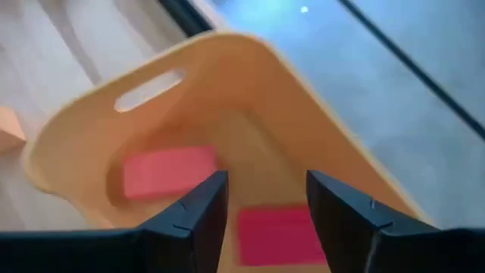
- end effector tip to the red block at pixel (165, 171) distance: 3 inches
